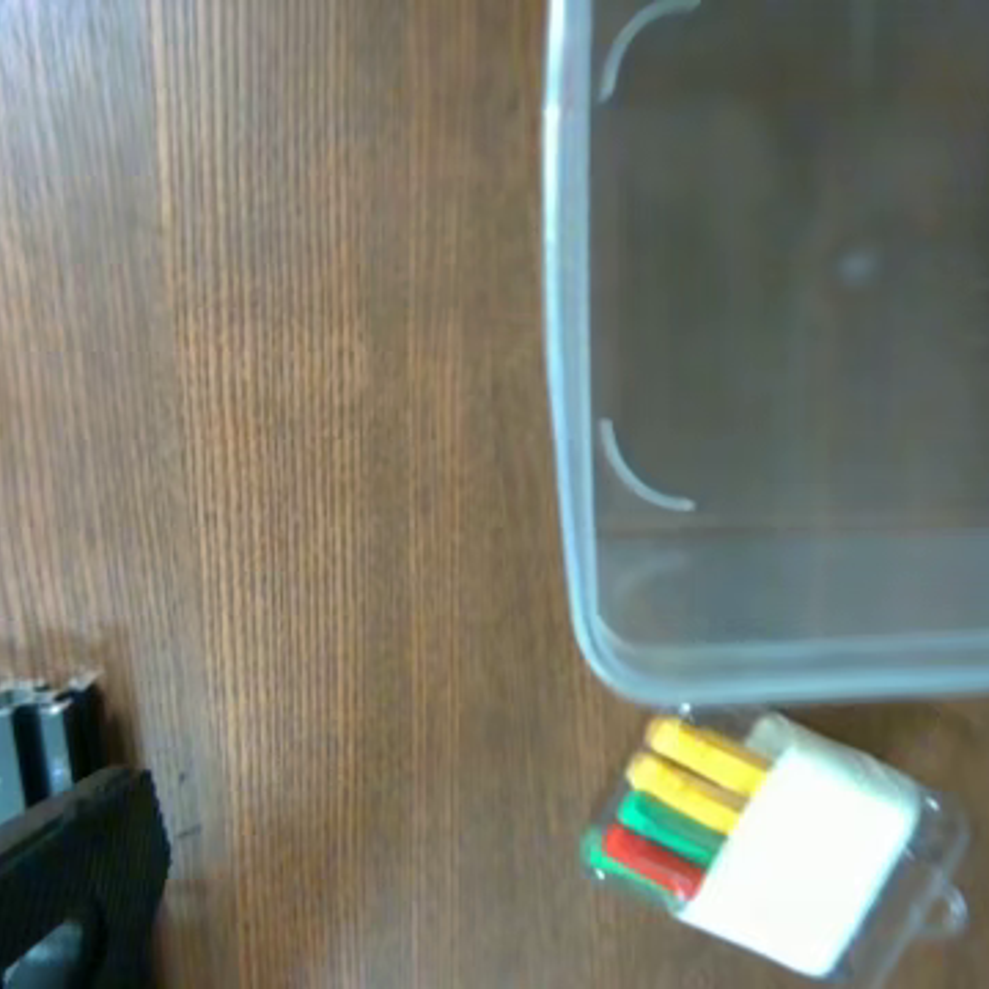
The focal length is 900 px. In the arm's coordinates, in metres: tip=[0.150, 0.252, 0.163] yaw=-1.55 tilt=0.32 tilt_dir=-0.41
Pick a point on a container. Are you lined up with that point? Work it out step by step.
Container: at (765, 833)
Spot straight below the gripper: (510, 511)
Error right in the picture ~ 0.075 m
Error up in the picture ~ -0.096 m
Picture right, in the arm's axes = (cos(yaw), sin(yaw)) = (cos(-1.55), sin(-1.55)) = (0.021, -1.000)
Picture up, in the arm's axes = (-sin(yaw), cos(yaw)) = (1.000, 0.021)
Move = error right * picture right + error up * picture up = 0.075 * (0.021, -1.000) + (-0.096) * (1.000, 0.021) = (-0.094, -0.077) m
Target = tip + move = (0.150, 0.252) + (-0.094, -0.077) = (0.056, 0.175) m
Distance to move = sqrt((-0.094)**2 + (-0.077)**2) = 0.122 m
Lined up (within 0.02 m)? 0.122 >= 0.02, so no
